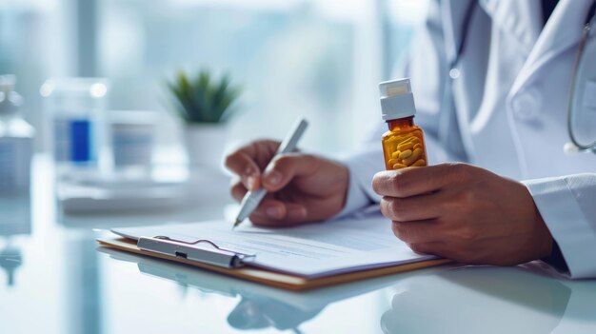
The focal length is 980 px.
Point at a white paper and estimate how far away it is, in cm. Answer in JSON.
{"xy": [298, 243], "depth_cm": 86.2}
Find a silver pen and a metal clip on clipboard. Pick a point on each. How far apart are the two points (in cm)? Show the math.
Silver pen: pixel (261, 191), depth: about 98.4 cm
Metal clip on clipboard: pixel (194, 252), depth: about 79.1 cm
Offset in the image plane: about 6.4 cm
Depth offset = 98.4 - 79.1 = 19.3 cm
Distance = sqrt(offset in the image plane^2 + depth offset^2) = sqrt(6.4^2 + 19.3^2) = 20.3 cm
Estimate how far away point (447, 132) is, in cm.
132.0
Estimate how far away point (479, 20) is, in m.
1.268
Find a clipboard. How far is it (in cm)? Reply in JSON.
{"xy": [243, 262], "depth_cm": 77.3}
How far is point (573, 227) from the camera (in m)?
0.796
